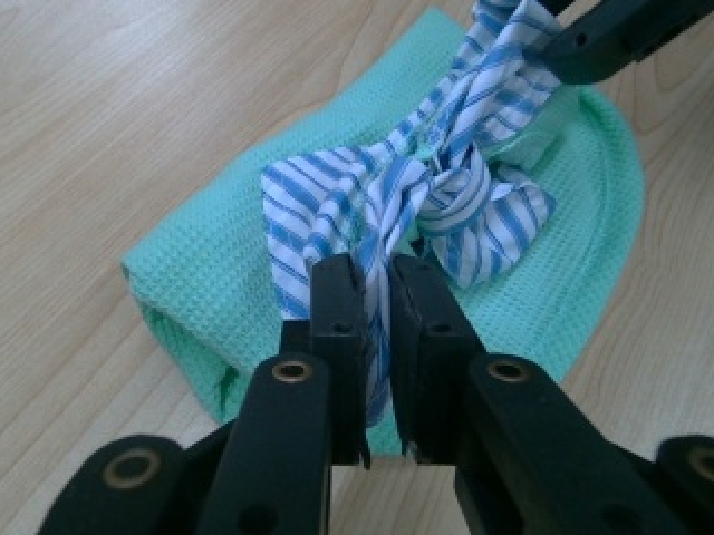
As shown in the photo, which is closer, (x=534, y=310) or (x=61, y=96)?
(x=534, y=310)

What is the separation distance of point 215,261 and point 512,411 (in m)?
0.096

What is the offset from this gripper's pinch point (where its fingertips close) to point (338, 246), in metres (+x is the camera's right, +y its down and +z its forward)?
(-0.005, -0.013, 0.005)

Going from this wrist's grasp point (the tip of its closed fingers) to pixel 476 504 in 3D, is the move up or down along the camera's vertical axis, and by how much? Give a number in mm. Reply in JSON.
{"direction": "down", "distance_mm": 25}

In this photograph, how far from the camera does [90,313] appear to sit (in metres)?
0.159

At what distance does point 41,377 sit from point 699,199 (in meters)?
0.243

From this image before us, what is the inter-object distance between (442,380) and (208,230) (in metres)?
0.090

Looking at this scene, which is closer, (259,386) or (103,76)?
(259,386)

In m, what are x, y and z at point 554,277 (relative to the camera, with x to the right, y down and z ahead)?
(0.067, 0.003, 0.172)

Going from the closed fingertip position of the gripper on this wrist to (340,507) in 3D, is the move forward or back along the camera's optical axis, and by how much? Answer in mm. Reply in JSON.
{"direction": "forward", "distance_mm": 25}

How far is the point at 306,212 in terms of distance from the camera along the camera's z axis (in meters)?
0.131

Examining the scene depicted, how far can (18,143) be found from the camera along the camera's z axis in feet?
0.613

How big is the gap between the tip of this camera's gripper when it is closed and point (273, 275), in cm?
2.9

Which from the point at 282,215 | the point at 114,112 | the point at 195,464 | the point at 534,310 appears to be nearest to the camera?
the point at 195,464

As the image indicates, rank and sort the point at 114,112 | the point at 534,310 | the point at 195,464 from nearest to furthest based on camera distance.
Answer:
the point at 195,464 → the point at 534,310 → the point at 114,112

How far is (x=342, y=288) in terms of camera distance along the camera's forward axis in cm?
8.8

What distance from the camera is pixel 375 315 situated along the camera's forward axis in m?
0.095

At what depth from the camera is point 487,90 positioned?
0.116 meters

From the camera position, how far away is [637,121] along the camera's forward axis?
0.682 ft

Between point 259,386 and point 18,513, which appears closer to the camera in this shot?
point 259,386

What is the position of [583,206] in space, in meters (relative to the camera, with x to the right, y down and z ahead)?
(0.082, -0.022, 0.183)

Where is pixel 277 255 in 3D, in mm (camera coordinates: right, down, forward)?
(-21, -3, 126)

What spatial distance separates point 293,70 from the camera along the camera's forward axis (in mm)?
211

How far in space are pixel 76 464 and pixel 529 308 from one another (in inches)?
5.94

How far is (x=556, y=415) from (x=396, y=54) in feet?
0.574

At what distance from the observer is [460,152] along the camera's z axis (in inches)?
4.63

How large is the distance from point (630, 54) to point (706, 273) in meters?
0.089
